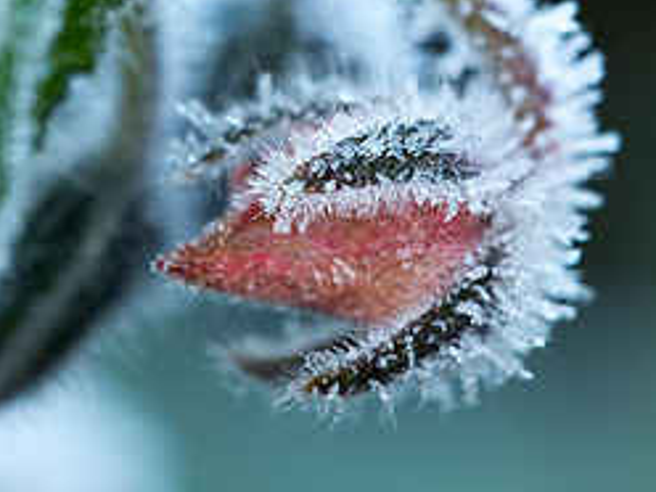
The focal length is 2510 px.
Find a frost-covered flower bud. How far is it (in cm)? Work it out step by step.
Pixel: (374, 234)
Edges: (178, 160), (564, 308)
Apparent size = √((564 - 178)² + (308 - 160)²) = 413 px
True size ≈ 1.5 cm
Depth = focal length · true size / apparent size = 2510 · 1.5 / 413 = 9.1 cm
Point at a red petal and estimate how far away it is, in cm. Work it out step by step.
Pixel: (334, 260)
Edges: (157, 265), (480, 242)
Apparent size = √((480 - 157)² + (265 - 242)²) = 324 px
True size ≈ 1.2 cm
Depth = focal length · true size / apparent size = 2510 · 1.2 / 324 = 9.3 cm
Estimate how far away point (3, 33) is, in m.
0.08
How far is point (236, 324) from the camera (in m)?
0.11
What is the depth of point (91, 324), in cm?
10.7
